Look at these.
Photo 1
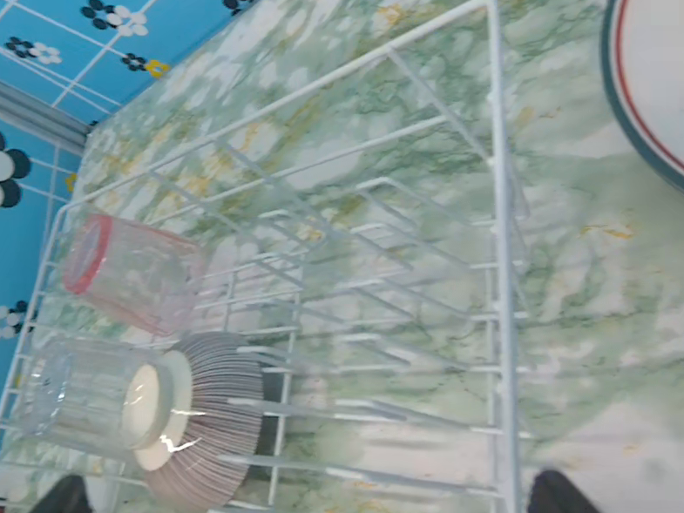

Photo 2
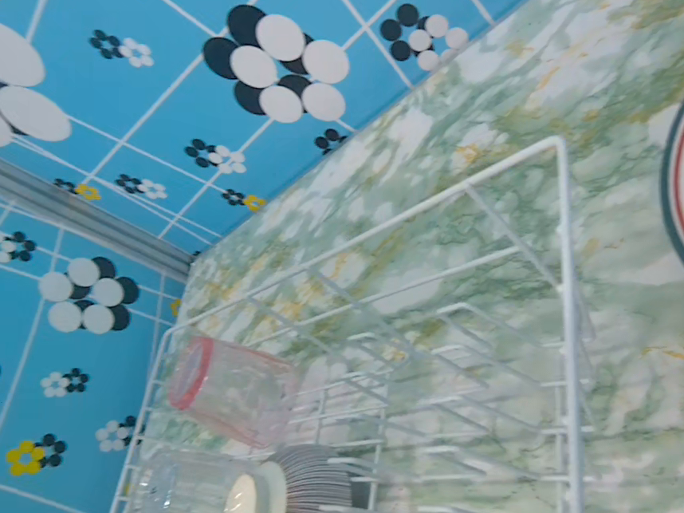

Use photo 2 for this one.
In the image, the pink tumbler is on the left.
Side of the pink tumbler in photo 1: left.
